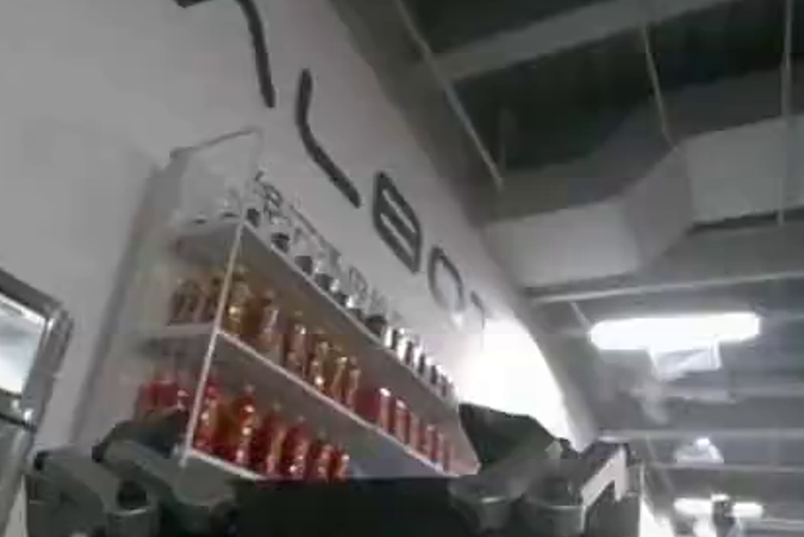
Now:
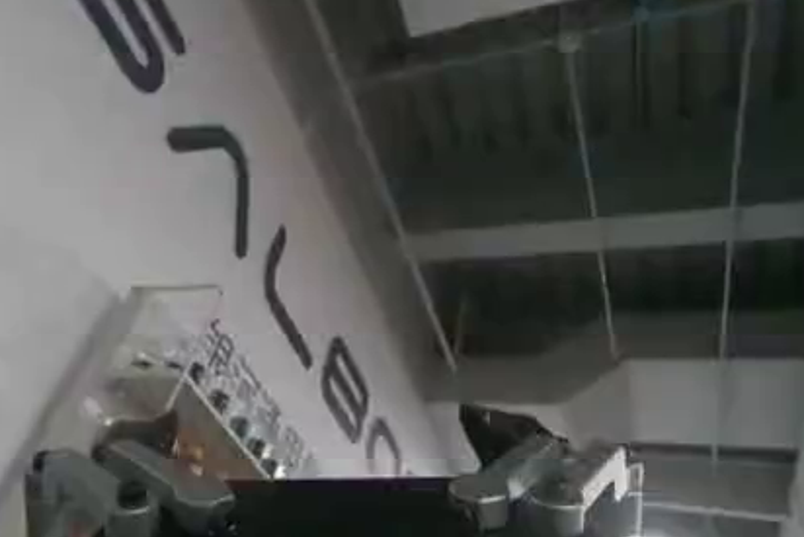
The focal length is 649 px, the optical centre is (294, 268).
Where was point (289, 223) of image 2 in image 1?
[311, 65]
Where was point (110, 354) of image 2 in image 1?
[165, 219]
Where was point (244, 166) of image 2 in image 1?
[254, 10]
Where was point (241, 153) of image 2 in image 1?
out of view
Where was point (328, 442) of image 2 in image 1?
[390, 276]
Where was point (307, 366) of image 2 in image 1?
[356, 204]
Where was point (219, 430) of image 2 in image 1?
[286, 269]
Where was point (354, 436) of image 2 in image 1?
[414, 266]
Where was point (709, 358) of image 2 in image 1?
[772, 119]
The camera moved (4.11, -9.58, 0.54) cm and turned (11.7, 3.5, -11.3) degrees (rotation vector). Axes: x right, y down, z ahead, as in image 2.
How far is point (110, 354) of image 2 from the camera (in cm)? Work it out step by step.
Match in image 1: (165, 219)
Lens distortion: small
With the camera's turn undone = (165, 219) rotated by (-11.7, -3.5, 11.3) degrees = (122, 323)
Disparity in y = 323 − 354 = -31 px
Pixels from centre = 323 − 268 = 55 px
Depth = (focal length × move down − pixels from centre × move ahead) / disparity = (649 × (-9.58) − 55 × 0.54) / (-31) = (-6217.42 − 29.7) / (-31) = -6247.12 / (-31) = 201.5 cm
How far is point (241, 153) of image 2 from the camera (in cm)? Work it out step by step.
Match in image 1: out of view, so can't triangulate
Depth by eye ≈ 293.5 cm
